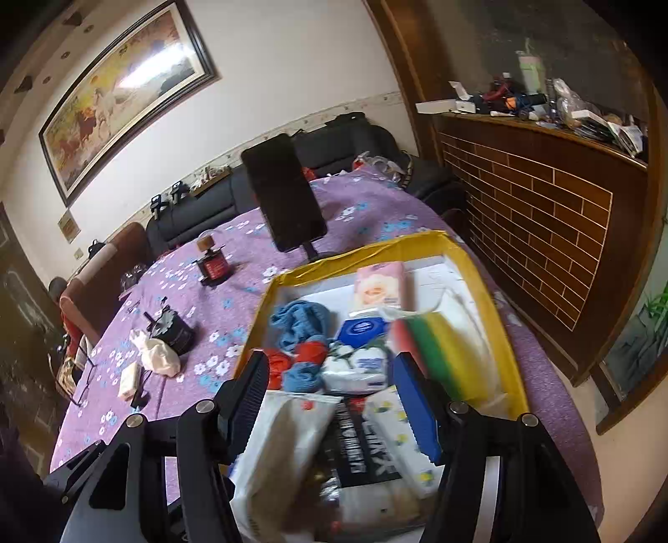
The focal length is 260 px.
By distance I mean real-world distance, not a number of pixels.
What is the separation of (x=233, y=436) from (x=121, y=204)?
7.899 ft

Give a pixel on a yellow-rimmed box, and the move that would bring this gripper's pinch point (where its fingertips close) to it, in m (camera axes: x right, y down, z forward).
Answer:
[261, 329], offset (-0.078, 0.010, 0.153)

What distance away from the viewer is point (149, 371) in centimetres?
34.4

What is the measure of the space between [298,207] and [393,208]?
0.18 meters

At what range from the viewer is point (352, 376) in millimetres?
182

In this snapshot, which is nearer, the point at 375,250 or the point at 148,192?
the point at 375,250

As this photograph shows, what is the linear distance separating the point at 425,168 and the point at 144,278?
4.449 ft

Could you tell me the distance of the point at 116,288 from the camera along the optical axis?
1.32 meters

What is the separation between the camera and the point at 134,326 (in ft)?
1.59

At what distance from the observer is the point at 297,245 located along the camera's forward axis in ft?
1.14

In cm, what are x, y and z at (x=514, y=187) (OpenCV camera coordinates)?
(63.3, -34.7, 66.0)

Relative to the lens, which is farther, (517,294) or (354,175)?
(517,294)

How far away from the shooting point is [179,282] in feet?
1.88

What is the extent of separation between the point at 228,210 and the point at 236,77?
3.205 ft

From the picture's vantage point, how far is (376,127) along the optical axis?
4.560 feet

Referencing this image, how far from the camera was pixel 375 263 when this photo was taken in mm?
294

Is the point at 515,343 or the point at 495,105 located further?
the point at 495,105

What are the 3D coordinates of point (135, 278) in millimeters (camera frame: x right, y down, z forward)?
(-1377, -72, 1441)
